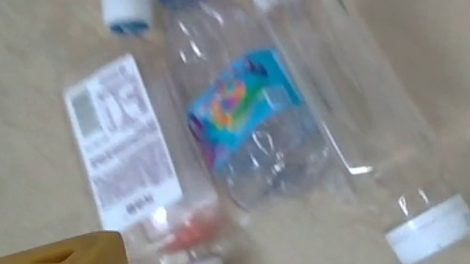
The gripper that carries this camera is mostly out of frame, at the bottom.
required lateral move for the white cap at 444,225: Right
camera depth of the white cap at 444,225: 0.23 metres
